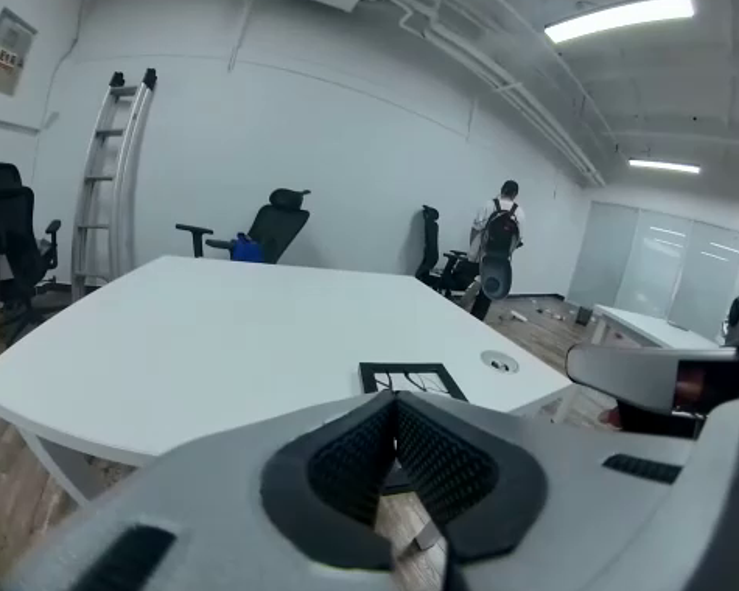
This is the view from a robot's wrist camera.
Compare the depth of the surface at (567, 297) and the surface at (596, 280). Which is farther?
the surface at (567, 297)
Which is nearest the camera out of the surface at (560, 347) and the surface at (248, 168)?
the surface at (248, 168)
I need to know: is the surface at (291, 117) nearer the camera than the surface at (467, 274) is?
yes
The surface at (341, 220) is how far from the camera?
2.23 metres
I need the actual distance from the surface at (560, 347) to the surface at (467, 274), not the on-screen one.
1.44 metres
